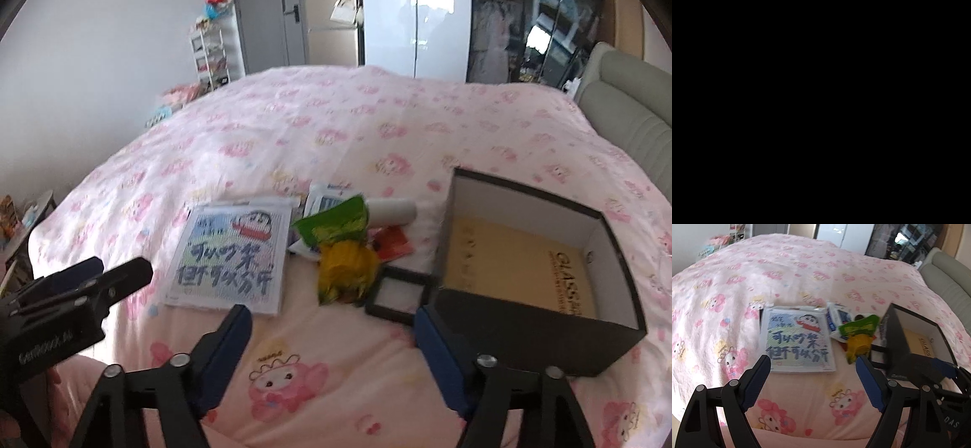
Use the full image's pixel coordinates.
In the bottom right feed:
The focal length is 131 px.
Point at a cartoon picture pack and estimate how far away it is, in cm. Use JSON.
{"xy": [797, 342], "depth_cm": 29.2}
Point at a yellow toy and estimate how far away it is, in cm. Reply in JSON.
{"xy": [858, 346], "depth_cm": 30.2}
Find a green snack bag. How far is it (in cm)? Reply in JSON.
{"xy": [858, 327], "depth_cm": 31.2}
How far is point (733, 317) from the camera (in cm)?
30.9
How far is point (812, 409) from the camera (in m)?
0.215
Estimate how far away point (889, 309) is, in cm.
40.8
